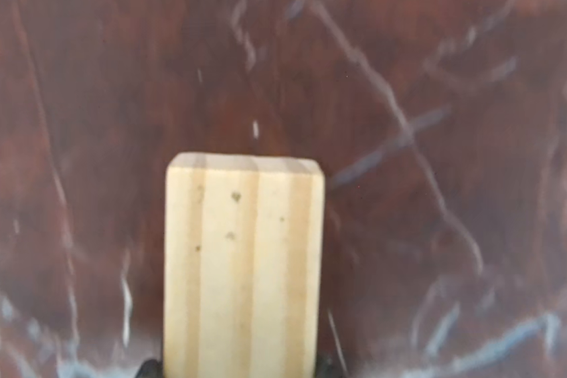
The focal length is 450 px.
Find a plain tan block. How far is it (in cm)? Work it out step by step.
Position in the image: (245, 204)
Opposite edges: (164, 317), (317, 325)
Span in pixels = sqrt((317 - 164)^2 + (325 - 317)^2) = 153 px
True span: about 2.8 cm
Distance from the camera = focal length * true span / span in pixels = 450 * 2.8 / 153 = 8.2 cm
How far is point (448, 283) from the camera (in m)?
0.097
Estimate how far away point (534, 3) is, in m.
0.090
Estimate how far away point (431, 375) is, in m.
0.100
